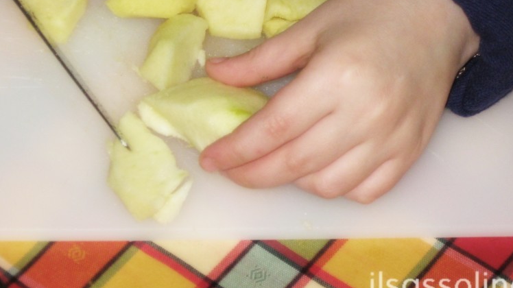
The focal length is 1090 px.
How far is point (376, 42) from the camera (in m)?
0.414
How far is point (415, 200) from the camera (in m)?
0.451
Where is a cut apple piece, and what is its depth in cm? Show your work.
Pixel: (199, 110)
Endpoints: (140, 116), (265, 102)
Apparent size = sqrt((265 - 140)^2 + (116 - 102)^2) = 126 px
Actual size ≈ 5.0 cm
Distance = focal length * actual size / apparent size = 1090 * 5.0 / 126 = 43.3 cm
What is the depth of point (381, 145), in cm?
42.1
